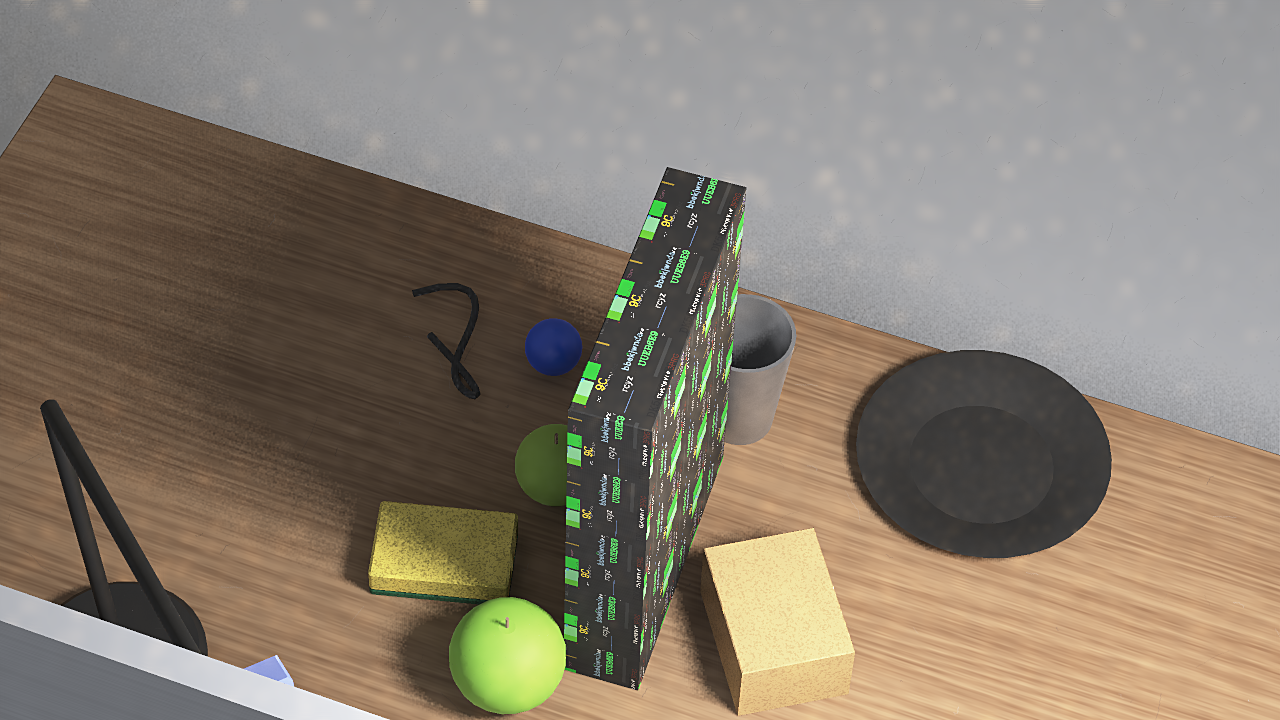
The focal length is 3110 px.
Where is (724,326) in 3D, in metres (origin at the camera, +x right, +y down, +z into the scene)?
(0.057, -0.023, 2.104)

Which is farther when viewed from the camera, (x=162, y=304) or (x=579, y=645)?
(x=162, y=304)

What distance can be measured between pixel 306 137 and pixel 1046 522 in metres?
1.253

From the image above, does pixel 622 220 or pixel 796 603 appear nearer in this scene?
pixel 796 603

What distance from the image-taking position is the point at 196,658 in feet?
5.339

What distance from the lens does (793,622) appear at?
2129mm

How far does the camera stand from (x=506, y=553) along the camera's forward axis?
2192mm

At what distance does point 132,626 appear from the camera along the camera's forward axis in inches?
84.90

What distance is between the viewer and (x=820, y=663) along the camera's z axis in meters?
2.117

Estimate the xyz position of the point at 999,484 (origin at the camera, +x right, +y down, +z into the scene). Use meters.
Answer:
(0.262, 0.091, 2.267)

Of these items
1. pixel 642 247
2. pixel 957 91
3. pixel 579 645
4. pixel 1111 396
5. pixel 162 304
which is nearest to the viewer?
pixel 642 247

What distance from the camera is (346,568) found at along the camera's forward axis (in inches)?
87.08

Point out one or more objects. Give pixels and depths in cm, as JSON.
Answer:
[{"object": "ball", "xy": [553, 347], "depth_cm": 228.9}, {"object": "cup", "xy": [757, 367], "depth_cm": 228.9}]

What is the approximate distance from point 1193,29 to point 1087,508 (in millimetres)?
1270

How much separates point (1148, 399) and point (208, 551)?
1189 millimetres

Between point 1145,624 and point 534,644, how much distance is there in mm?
443

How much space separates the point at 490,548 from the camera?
2194 millimetres

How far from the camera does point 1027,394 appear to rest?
2309mm
